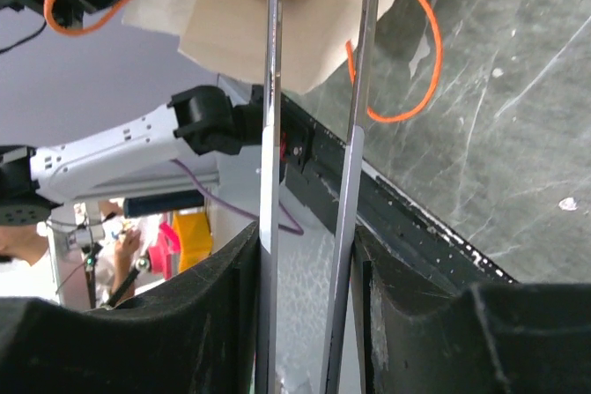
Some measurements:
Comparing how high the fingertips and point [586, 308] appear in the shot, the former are higher.
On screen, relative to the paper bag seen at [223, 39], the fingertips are lower.
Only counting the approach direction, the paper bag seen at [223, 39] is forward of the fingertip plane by 9.5 inches.
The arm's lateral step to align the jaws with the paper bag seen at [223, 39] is 3.5 inches left.
